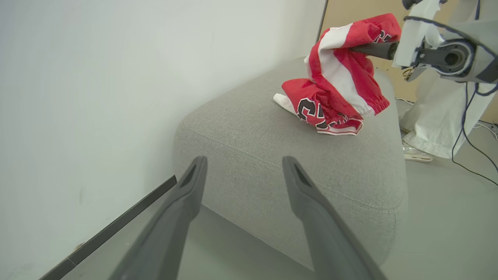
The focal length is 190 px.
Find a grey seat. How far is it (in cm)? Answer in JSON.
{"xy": [241, 130], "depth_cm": 42.0}
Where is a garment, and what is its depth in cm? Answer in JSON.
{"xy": [336, 97], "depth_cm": 33.0}
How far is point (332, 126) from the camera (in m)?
0.399
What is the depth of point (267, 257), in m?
0.531
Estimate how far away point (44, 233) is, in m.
0.383
